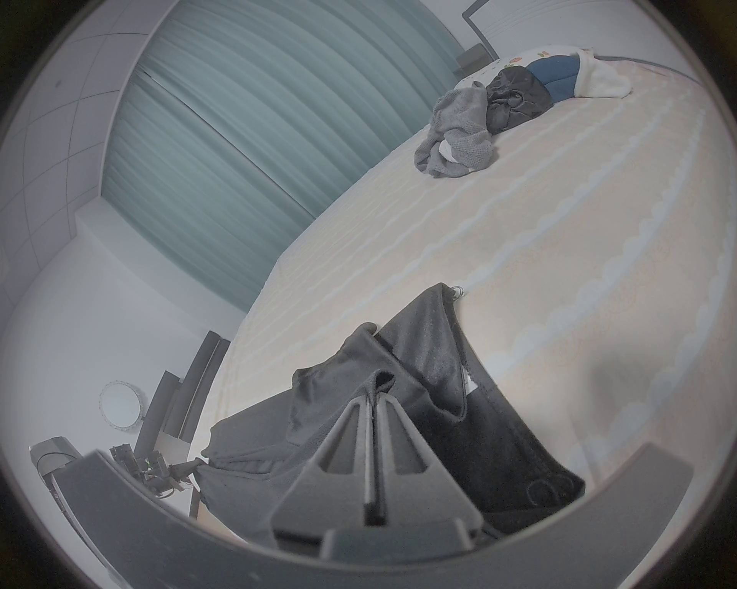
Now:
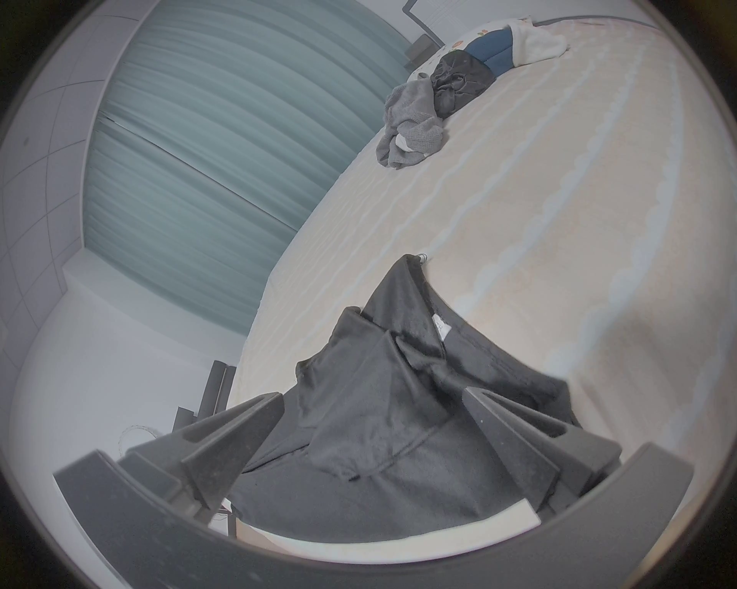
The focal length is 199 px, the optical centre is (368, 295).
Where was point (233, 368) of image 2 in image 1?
[226, 343]
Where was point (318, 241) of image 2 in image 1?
[336, 235]
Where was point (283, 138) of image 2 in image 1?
[317, 122]
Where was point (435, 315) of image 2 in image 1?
[463, 366]
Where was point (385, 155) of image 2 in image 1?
[424, 159]
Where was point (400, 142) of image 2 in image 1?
[444, 150]
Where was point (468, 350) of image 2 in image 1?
[491, 418]
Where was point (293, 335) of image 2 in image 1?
[292, 333]
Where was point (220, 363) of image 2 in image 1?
[214, 335]
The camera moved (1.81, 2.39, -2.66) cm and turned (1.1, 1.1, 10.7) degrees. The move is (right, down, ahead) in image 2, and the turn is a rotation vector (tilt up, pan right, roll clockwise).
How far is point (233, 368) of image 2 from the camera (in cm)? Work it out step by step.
Match in image 1: (226, 343)
Lens distortion: too large to triangulate
Estimated depth ≈ 197.7 cm
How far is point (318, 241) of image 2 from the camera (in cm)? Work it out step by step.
Match in image 1: (336, 235)
Lens distortion: small
With the camera's turn undone = (336, 235) rotated by (-1.1, -1.1, -10.7) degrees = (322, 246)
Disparity in y = 246 - 241 = 5 px, too small to triangulate
Estimated depth ≈ 60.8 cm
